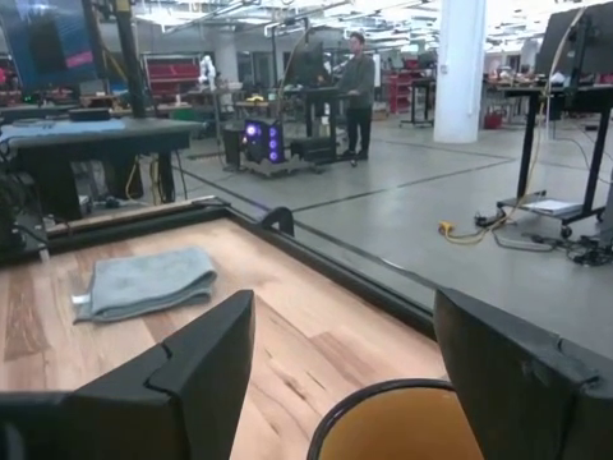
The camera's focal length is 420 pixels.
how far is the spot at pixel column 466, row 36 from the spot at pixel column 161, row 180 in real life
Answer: 4.78 m.
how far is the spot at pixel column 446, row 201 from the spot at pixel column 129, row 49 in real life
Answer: 2.99 m.
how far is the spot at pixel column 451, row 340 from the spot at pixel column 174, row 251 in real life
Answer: 0.55 m.
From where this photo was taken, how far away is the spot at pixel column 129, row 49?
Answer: 1.40 m.
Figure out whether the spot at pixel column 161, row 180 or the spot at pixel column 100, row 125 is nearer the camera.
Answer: The spot at pixel column 100, row 125.
